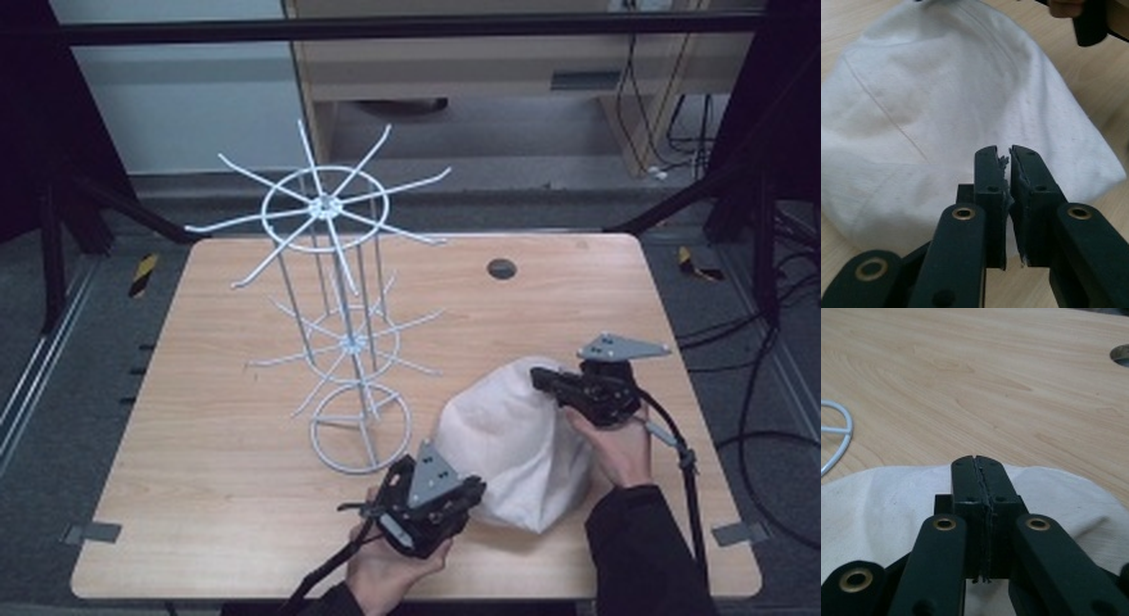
dist the cloth at [910, 497] to the spot at pixel [1002, 331]?
=> 0.290 meters
At what distance from the camera does the cloth at [910, 497] appear?
=> 0.155 meters
how far between the spot at pixel [1020, 601] and the spot at pixel [994, 499]
=> 0.028 meters
I want the one farther from the camera, the spot at pixel [878, 519] or the spot at pixel [911, 464].
=> the spot at pixel [911, 464]
Find which of the spot at pixel [1020, 601] and the spot at pixel [929, 344] lies farther from the camera.
=> the spot at pixel [929, 344]
What is the depth value of the spot at pixel [1002, 331]?
=> 0.364 meters
